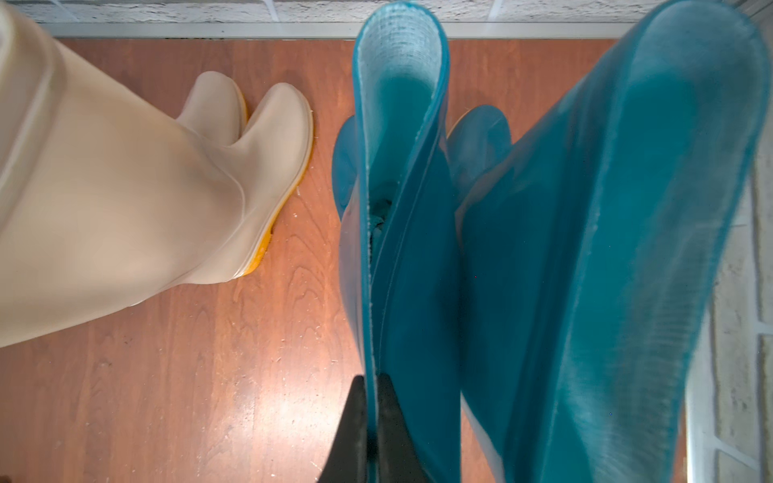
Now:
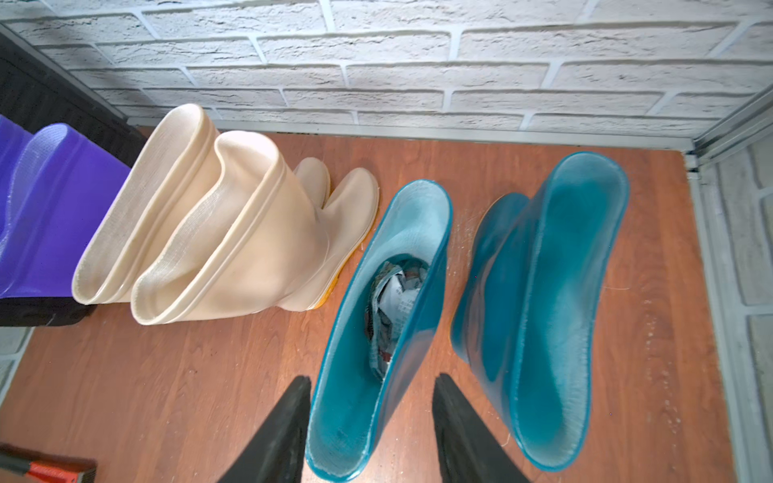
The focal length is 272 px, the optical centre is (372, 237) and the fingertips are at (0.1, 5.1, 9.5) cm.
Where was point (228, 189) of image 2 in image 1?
out of view
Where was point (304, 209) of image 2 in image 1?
[172, 145]
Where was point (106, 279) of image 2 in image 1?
out of view
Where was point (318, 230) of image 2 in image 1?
[211, 173]
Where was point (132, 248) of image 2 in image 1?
out of view
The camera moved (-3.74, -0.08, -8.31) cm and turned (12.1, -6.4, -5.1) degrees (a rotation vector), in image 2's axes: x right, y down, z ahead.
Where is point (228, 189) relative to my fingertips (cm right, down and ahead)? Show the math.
Match in image 1: out of view, so can't triangulate
Estimated depth ≈ 21.9 cm
Right of the camera ≈ -11.6 cm
Down from the camera ≈ -3.6 cm
From the fingertips = (right, down, depth) − fingertips = (-11.6, -3.6, 21.9) − (0.1, 5.1, 9.5) = (-11.7, -8.7, 12.4) cm
Between the fingers? no
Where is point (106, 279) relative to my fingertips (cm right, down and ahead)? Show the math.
Match in image 1: out of view, so can't triangulate
Estimated depth ≈ 21.1 cm
Right of the camera ≈ -20.7 cm
Down from the camera ≈ 3.1 cm
From the fingertips = (right, down, depth) − fingertips = (-20.7, 3.1, 21.1) − (0.1, 5.1, 9.5) = (-20.8, -2.0, 11.6) cm
Between the fingers? no
